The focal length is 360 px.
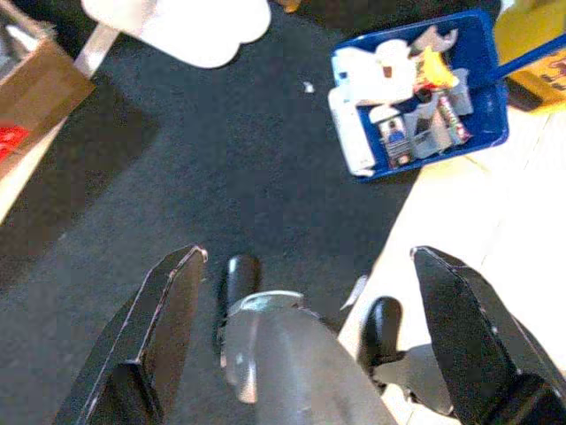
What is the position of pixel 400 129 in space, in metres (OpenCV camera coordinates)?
(0.222, -0.165, 0.705)

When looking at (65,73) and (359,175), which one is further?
(359,175)

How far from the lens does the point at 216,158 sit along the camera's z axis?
66.3 cm

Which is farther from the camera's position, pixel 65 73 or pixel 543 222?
pixel 543 222

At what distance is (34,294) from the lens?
0.60 m

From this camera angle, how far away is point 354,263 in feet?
2.36

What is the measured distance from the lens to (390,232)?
2.420 ft

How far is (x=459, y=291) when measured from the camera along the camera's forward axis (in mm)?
84

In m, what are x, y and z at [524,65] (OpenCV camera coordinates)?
(0.393, -0.244, 0.589)

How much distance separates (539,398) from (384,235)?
27.02 inches

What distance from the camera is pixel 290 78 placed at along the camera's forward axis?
0.69m

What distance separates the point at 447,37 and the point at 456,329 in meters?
0.75

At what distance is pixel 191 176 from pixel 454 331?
0.61m

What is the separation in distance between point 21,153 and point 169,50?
0.30 metres

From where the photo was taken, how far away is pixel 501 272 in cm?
79.9

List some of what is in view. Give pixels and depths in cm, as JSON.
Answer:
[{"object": "black mat", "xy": [177, 177], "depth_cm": 64.9}]

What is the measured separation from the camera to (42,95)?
512mm

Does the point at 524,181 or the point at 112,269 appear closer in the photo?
the point at 112,269
